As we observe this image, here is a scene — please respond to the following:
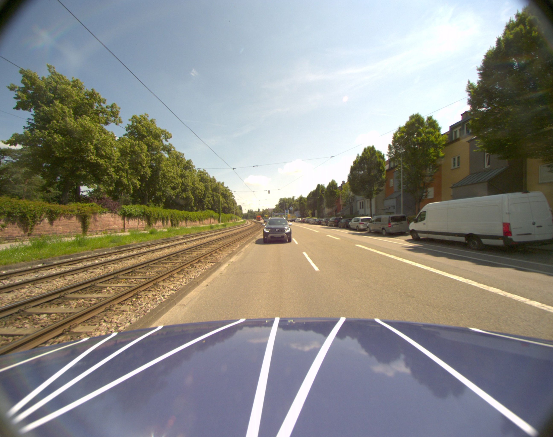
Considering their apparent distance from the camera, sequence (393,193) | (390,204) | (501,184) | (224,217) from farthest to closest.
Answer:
(224,217) → (393,193) → (390,204) → (501,184)

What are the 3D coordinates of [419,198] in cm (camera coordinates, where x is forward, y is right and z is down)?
(2091, 1532, -235)

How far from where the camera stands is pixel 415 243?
13.8 metres

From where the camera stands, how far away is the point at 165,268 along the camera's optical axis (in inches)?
275

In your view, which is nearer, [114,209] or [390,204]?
[114,209]

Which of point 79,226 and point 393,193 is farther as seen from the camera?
point 393,193

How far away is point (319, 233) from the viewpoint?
1898 cm

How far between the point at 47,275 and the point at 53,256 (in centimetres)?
191

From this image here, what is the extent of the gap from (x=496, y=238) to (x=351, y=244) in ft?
19.8

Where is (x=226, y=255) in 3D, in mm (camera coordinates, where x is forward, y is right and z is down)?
(9124, -2396, 1615)

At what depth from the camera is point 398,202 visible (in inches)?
1004

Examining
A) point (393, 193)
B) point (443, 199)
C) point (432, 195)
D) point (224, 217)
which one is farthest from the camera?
point (224, 217)

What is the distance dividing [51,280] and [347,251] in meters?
10.7

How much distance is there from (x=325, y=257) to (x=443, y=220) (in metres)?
8.48

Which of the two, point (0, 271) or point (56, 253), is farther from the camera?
point (56, 253)

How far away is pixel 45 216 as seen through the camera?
1294cm

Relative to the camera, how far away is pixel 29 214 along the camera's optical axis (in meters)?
11.9

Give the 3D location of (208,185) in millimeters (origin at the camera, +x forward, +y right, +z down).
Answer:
(53186, -19010, -9473)

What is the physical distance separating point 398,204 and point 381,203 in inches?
350

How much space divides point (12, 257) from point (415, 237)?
20.6 meters

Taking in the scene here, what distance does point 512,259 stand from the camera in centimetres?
810

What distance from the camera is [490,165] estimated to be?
15342 mm

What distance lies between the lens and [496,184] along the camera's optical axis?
1428 cm
